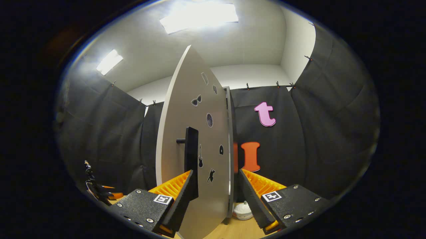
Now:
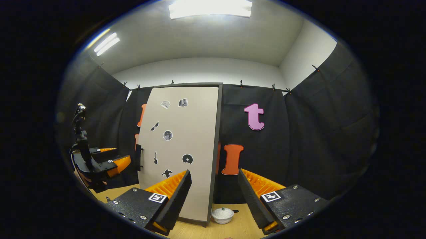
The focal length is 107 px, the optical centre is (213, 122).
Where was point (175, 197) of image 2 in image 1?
on the gripper
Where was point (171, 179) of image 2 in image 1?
on the gripper
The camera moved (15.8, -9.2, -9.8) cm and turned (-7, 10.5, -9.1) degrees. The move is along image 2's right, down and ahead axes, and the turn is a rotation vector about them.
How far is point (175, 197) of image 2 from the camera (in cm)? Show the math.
Match in image 1: it moves with the camera, so can't triangulate
Depth ≈ 7.0 cm
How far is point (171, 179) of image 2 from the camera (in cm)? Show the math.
Match in image 1: it moves with the camera, so can't triangulate
Depth ≈ 10.0 cm
